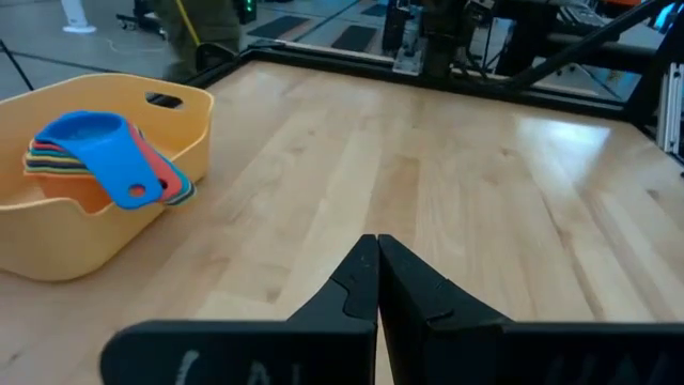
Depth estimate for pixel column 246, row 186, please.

35.4 cm

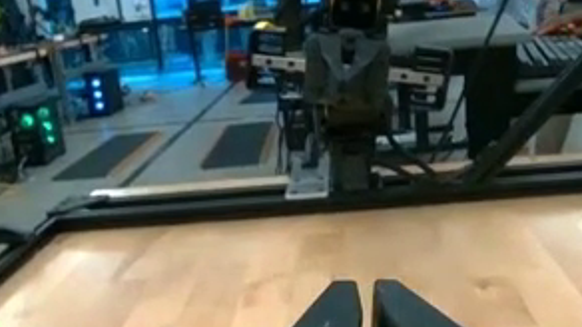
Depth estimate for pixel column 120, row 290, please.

60.9 cm

